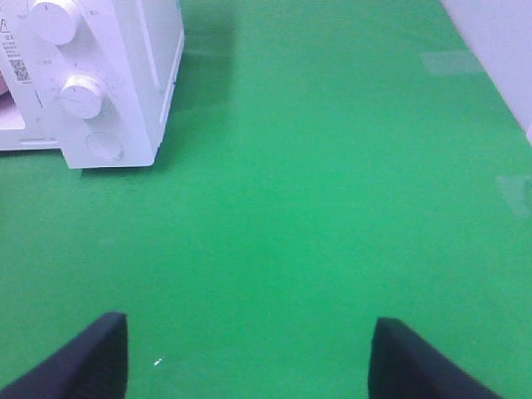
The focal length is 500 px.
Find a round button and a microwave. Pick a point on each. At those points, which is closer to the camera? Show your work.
Round button: at (54, 19), depth ≈ 39.3 cm
Microwave: at (76, 79), depth ≈ 44.2 cm
Depths: 39.3 < 44.2
Closer to the camera: round button
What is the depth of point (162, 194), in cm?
51.2
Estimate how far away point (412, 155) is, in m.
0.530
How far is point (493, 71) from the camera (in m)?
0.644
